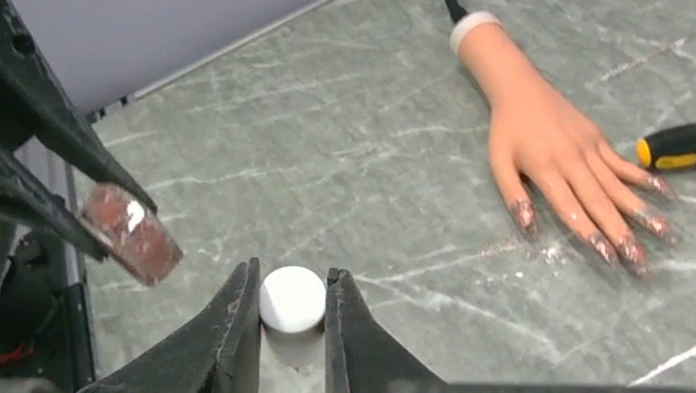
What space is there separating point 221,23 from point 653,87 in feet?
1.553

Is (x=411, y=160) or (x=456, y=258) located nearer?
(x=456, y=258)

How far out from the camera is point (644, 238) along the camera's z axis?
44.6 cm

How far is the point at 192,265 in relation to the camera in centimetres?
53.6

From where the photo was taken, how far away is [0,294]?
0.480m

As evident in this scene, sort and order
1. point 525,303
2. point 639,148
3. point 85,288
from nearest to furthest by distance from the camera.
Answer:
point 525,303, point 639,148, point 85,288

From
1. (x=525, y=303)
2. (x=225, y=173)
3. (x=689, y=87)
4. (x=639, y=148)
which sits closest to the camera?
(x=525, y=303)

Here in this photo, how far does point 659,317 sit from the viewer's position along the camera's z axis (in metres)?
0.411

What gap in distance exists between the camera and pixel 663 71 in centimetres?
53.1

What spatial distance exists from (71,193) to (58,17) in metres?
0.193

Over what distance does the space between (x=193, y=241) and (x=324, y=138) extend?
0.153 metres

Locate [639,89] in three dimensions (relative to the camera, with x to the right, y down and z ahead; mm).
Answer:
(240, -88, 526)

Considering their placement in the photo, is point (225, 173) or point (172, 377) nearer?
point (172, 377)

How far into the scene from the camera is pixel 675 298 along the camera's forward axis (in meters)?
0.416

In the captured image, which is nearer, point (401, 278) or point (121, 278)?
point (401, 278)

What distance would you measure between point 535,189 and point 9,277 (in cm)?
42.5

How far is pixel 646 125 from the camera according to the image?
50.2cm

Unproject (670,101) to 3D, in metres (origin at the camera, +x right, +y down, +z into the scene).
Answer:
(0.258, -0.076, 0.510)

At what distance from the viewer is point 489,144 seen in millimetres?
506

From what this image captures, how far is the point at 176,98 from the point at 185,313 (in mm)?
274

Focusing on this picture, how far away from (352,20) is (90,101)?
0.331m

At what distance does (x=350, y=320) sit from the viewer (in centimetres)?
10.6

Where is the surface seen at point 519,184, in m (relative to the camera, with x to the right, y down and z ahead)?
(0.128, -0.009, 0.476)
